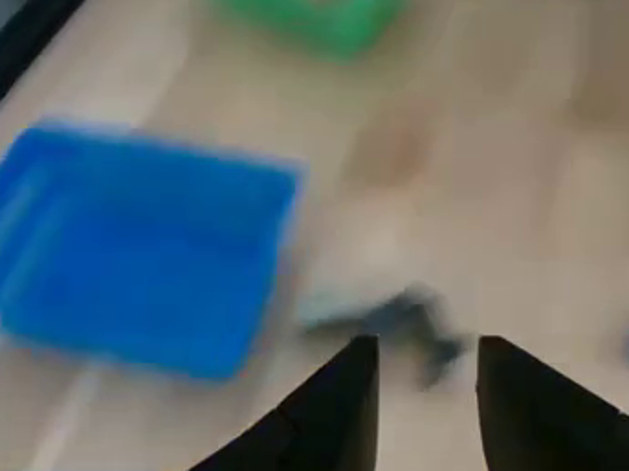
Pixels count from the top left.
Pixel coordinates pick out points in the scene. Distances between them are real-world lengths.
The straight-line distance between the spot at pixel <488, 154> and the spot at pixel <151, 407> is 25.8 centimetres.
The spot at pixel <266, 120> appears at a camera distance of 41.1 centimetres.
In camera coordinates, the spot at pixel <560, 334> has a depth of 31.7 centimetres.
